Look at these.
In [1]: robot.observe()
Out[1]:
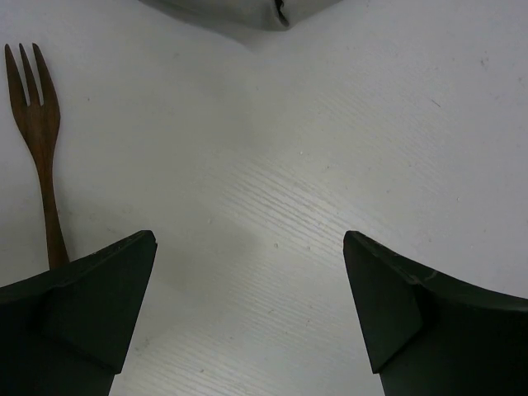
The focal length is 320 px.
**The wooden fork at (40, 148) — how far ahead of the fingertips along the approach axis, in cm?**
6.0 cm

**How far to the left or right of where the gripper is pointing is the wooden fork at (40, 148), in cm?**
Left: 12.5 cm

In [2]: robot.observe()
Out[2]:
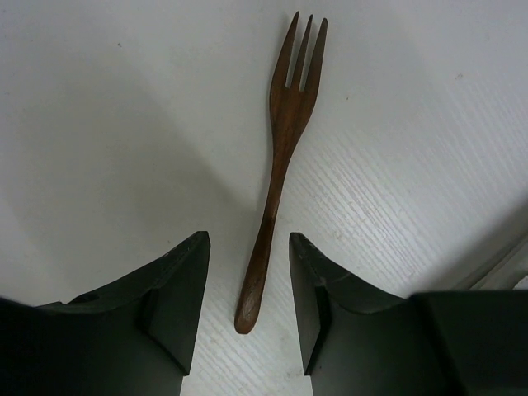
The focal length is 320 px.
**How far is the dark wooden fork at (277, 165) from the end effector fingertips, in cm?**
3.9 cm

